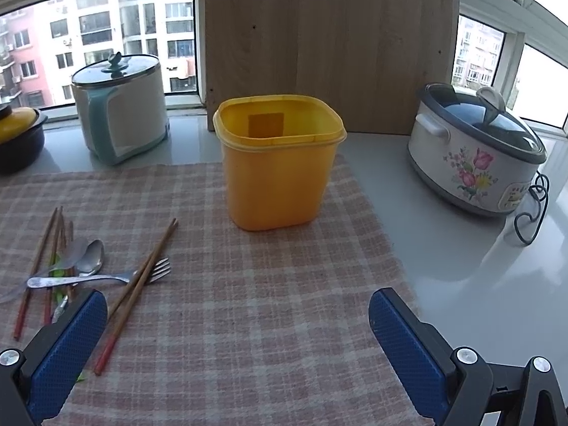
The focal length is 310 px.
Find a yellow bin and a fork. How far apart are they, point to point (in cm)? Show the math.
Yellow bin: at (279, 142), depth ≈ 30.7 cm
Fork: at (161, 268), depth ≈ 35.4 cm
Difference in the image plane ≈ 19.1 cm
Depth difference = 35.4 − 30.7 = 4.7 cm
Distance = √(difference in the image plane² + depth difference²) = √(19.1² + 4.7²) = 19.7 cm
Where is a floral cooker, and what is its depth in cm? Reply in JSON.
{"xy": [471, 150], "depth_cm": 36.3}
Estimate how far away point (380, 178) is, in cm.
50.0
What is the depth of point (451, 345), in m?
0.269
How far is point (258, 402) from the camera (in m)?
0.239
